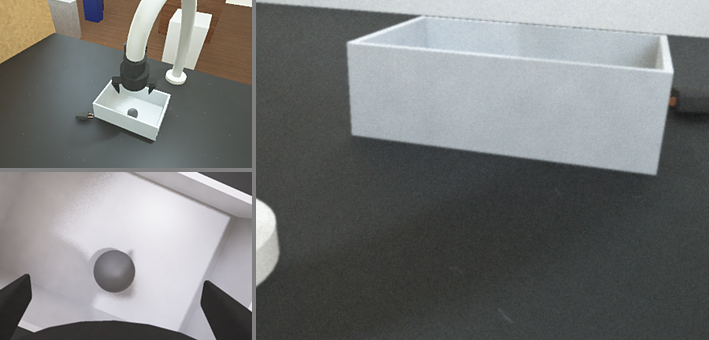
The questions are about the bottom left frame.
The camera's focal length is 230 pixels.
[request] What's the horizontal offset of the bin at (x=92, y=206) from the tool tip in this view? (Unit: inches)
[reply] Probably 1.0 in left.
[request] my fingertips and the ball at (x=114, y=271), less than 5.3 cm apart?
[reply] no
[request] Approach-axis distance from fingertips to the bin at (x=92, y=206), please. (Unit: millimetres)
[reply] 119 mm in the pointing direction.
